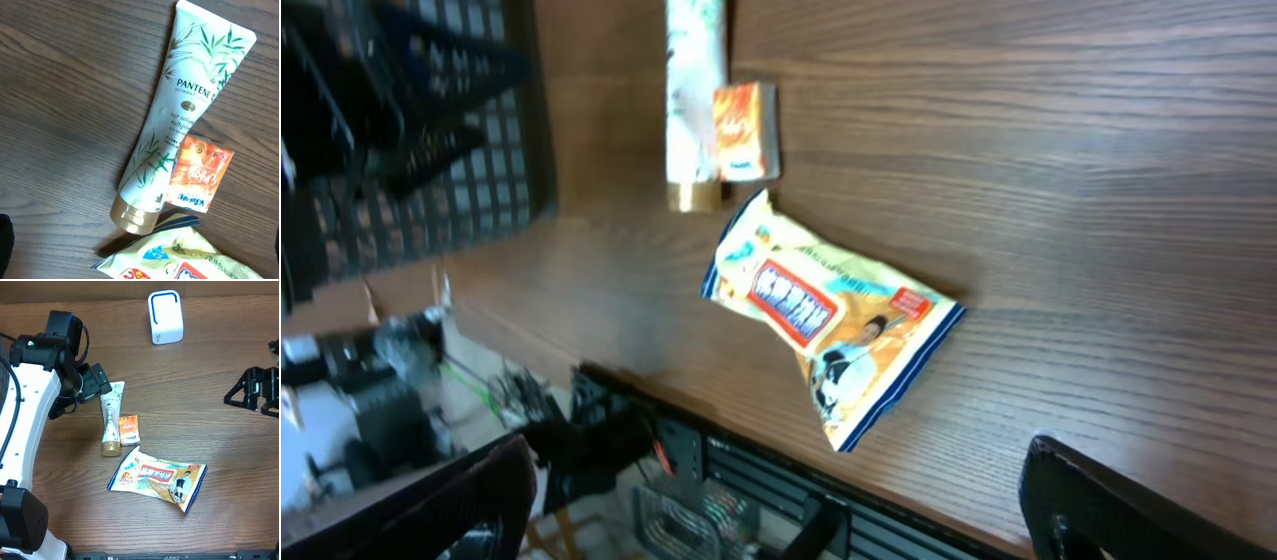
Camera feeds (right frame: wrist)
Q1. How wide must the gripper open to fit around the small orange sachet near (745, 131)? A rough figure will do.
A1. 55mm.

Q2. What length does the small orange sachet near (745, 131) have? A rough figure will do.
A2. 78mm.

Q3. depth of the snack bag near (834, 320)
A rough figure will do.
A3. 369mm.

